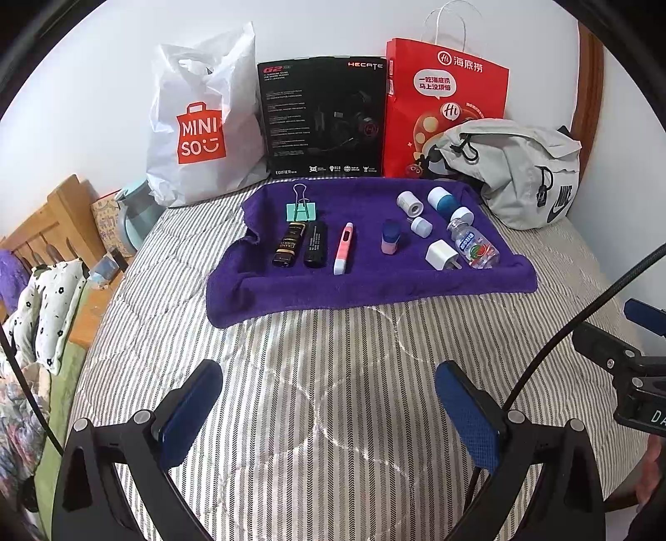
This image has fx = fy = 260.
1. From the camera, how far is the spot at (425, 195), in mm?
Roughly 374 millimeters.
2. If I'm looking through this camera, how far away is the spot at (528, 321), in mm?
237 millimeters, roughly.
3. At what distance from the camera does the spot at (411, 130) appear, in mm?
Close to 354 millimeters.
4. Estimate depth: the spot at (170, 120). I need it in mm.
Estimated at 295 millimeters.
5. Please estimate how far the spot at (417, 112) lies from the spot at (425, 195). I need it in mm.
Roughly 146 millimeters.
6. Can you measure the spot at (411, 130) to the spot at (528, 321), in mm?
It comes to 343 millimeters.
7. whats closer to the camera the spot at (364, 370) or the spot at (417, 112)
The spot at (364, 370), it seems.
